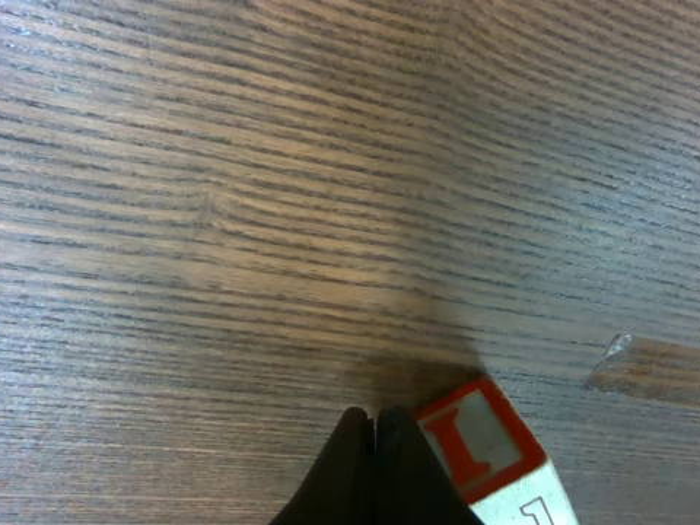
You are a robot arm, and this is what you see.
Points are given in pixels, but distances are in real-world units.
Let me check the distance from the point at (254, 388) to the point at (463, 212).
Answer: Approximately 6.0 cm.
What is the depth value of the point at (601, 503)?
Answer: Around 13.9 cm.
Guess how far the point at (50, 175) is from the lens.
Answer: Depth: 8.5 cm.
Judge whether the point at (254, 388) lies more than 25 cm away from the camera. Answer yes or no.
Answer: no
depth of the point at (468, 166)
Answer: I'd estimate 9.5 cm.
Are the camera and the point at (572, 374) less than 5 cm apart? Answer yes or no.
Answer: no
